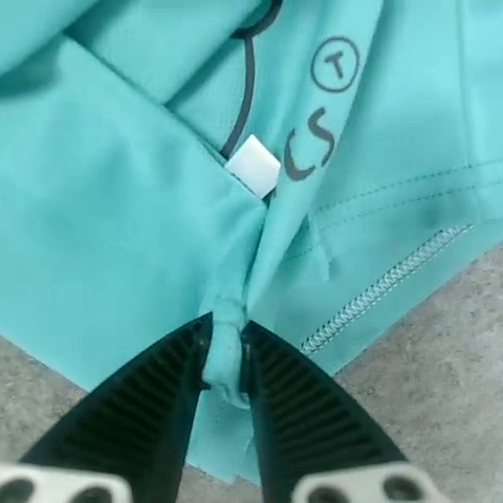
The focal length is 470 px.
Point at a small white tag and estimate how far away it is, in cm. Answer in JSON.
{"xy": [254, 166], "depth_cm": 13.0}
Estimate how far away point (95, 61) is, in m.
0.118
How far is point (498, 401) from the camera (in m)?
0.192
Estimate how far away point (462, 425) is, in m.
0.193
